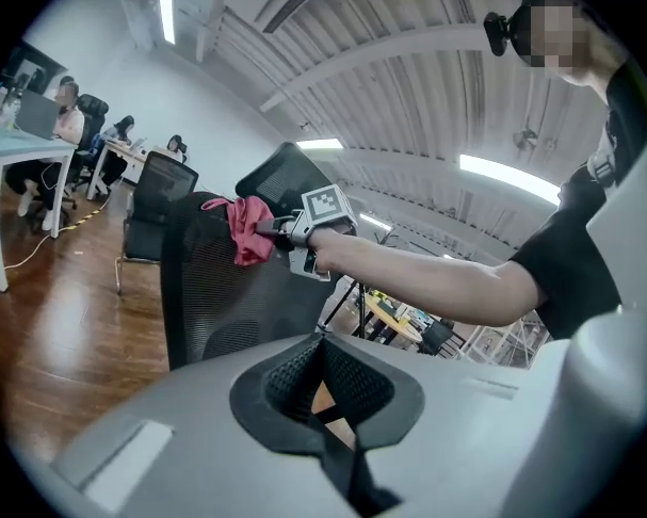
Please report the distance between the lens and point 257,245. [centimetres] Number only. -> 30.2
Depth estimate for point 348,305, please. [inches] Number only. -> 140.0
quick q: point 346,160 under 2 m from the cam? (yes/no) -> no
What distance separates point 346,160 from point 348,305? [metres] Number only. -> 3.140
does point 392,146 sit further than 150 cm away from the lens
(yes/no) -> yes
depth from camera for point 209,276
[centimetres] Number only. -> 26.1
